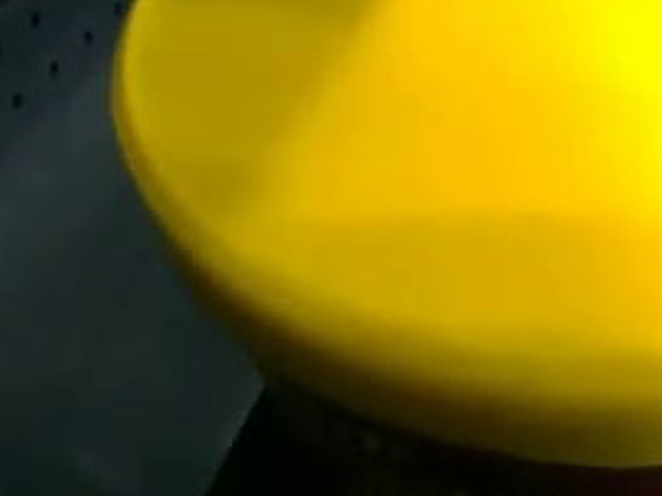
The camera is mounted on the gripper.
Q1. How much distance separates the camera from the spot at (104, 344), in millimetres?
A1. about 306 mm

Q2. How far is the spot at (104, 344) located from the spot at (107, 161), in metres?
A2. about 0.102 m

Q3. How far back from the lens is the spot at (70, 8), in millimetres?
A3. about 404 mm

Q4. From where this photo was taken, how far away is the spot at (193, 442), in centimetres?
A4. about 27.4 cm

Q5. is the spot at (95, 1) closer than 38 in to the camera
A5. yes

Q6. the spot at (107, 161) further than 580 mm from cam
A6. no

